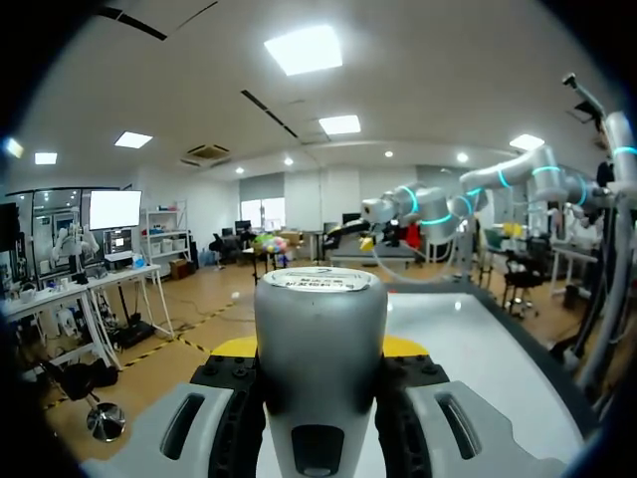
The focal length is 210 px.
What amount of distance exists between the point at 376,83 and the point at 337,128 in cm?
138.2

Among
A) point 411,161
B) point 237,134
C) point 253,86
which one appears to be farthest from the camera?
point 411,161

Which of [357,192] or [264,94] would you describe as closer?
[264,94]

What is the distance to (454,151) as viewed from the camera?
11.818 ft

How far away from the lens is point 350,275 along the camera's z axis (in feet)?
0.274

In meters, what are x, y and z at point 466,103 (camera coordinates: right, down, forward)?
(1.910, -1.918, 1.835)

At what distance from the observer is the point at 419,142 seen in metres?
3.431

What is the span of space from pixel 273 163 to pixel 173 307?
12.177 feet

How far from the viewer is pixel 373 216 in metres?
0.604

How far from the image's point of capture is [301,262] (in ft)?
16.614

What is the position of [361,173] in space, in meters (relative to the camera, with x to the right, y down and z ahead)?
(0.898, -1.703, 4.696)

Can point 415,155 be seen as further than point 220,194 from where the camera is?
No

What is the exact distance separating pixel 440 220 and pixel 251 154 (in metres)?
4.488

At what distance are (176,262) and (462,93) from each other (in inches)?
220.40

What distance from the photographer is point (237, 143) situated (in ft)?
11.136

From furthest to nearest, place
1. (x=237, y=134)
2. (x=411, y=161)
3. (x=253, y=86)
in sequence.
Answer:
(x=411, y=161), (x=237, y=134), (x=253, y=86)

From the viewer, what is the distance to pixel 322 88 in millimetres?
1977

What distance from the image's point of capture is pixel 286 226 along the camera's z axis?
5200 millimetres

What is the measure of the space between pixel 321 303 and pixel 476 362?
0.445 meters

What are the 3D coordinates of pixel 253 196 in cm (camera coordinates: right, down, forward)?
(-188.2, -133.2, 533.8)

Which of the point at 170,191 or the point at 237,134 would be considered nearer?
the point at 237,134

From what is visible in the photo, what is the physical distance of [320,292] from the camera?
0.211 feet

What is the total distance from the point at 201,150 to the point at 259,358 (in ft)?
14.564
